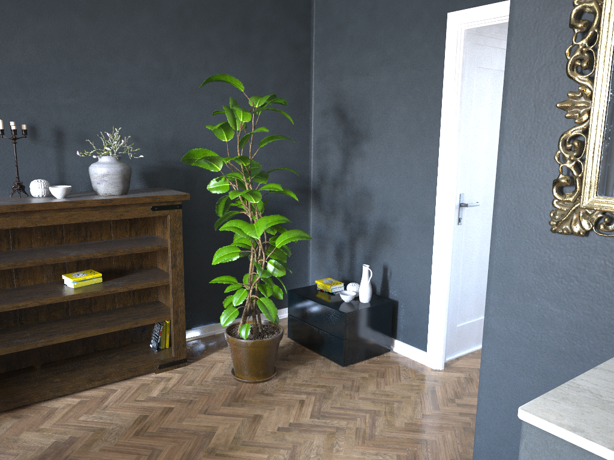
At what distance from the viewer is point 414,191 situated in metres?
3.61

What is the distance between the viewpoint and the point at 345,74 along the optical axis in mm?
4032

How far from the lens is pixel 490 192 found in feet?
12.3

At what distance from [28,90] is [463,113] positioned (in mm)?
2660

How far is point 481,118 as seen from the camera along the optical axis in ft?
11.6

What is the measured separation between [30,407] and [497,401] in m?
2.54

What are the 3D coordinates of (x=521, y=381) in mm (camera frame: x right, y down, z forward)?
(738, 492, 1831)

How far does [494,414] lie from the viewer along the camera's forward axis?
1.93 meters

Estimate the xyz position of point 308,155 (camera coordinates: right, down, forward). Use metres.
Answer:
(0.01, -0.69, 4.44)

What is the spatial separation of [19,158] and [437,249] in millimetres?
2630

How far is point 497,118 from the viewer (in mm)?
3650

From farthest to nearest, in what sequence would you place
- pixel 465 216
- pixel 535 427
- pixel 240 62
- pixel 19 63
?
pixel 240 62
pixel 465 216
pixel 19 63
pixel 535 427

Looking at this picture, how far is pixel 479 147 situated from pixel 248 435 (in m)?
2.35

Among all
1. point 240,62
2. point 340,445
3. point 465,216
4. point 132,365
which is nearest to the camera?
point 340,445

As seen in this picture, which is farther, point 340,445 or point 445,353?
point 445,353

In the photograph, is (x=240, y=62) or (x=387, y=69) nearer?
(x=387, y=69)

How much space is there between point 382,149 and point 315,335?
1418 mm

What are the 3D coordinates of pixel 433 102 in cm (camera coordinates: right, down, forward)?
(81, -87, 340)

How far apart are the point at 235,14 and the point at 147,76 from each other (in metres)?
0.83

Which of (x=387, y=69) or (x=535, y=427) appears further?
(x=387, y=69)

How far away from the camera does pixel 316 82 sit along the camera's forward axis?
4.32 metres

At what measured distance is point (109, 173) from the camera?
10.3 feet

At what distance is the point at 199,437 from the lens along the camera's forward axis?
9.01ft
